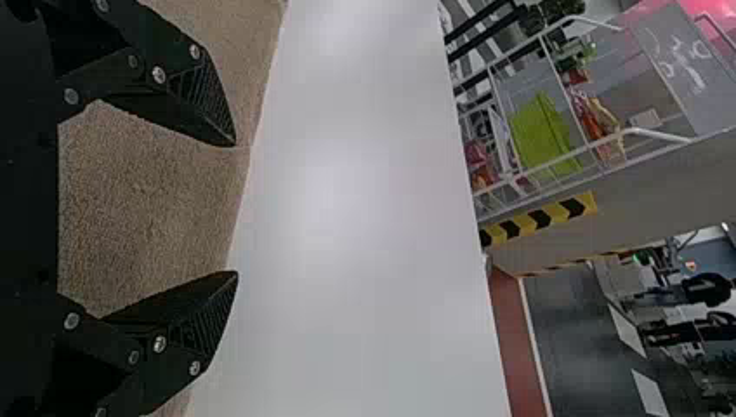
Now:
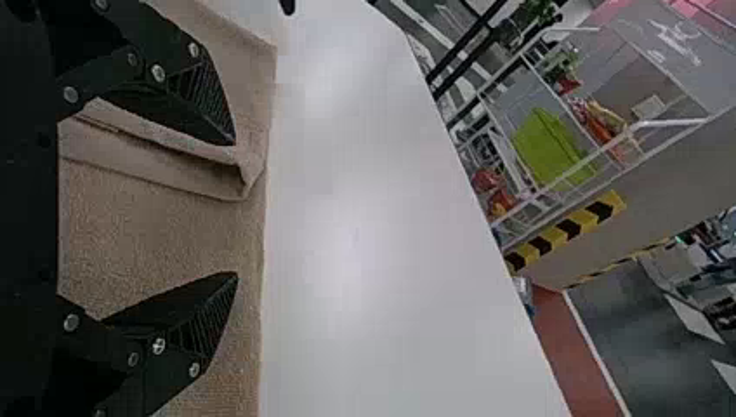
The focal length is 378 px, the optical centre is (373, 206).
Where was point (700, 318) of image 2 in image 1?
[633, 332]
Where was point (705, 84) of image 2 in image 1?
[701, 106]
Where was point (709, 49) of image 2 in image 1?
[715, 73]
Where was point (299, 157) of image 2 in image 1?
[307, 45]
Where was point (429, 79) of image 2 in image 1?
[445, 41]
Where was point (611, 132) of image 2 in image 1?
[603, 131]
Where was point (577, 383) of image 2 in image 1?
[510, 360]
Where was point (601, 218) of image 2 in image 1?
[572, 214]
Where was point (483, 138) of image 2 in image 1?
[482, 114]
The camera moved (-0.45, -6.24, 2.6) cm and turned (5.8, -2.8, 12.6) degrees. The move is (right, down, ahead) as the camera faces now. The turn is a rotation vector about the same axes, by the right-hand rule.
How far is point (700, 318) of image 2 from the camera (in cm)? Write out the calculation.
Same point in image 1: (633, 332)
Lens distortion: small
Without the rotation = (633, 332) rotated by (-5.8, 2.8, -12.6) degrees = (698, 314)
Shift in y = 314 - 318 = -4 px, too small to triangulate
Estimated depth ≈ 618.1 cm
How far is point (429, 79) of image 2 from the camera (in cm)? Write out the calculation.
Same point in image 1: (445, 41)
Lens distortion: small
Without the rotation = (445, 41) rotated by (-5.8, 2.8, -12.6) degrees = (428, 70)
Shift in y = 70 - 79 = -9 px, too small to triangulate
Estimated depth ≈ 236.4 cm
